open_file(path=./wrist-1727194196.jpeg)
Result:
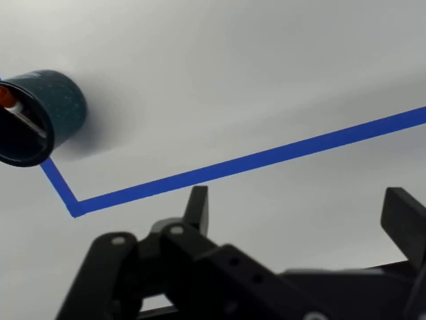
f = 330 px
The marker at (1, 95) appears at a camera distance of 0.36 meters.
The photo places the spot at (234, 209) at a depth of 0.52 meters.
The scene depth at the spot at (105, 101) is 0.46 meters.
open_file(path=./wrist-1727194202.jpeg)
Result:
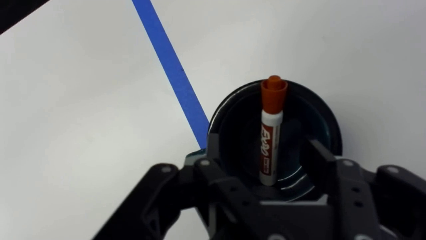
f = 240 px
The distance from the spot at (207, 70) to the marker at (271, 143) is 0.14 meters.
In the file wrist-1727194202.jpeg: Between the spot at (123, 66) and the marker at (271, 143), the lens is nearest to the marker at (271, 143).
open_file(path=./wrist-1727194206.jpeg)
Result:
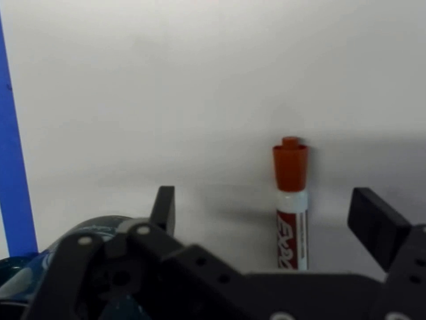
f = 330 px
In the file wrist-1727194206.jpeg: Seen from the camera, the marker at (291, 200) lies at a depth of 0.18 meters.
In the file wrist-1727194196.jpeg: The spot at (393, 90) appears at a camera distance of 0.41 meters.
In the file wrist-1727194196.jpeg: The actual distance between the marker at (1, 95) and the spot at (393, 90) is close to 0.46 meters.
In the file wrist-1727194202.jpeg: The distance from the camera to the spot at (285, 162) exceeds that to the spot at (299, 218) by 0.16 meters.
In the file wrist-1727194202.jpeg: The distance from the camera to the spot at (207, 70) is 0.31 meters.
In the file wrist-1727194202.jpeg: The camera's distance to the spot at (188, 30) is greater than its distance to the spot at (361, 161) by 0.06 meters.
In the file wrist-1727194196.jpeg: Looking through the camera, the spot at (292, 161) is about 0.47 meters away.
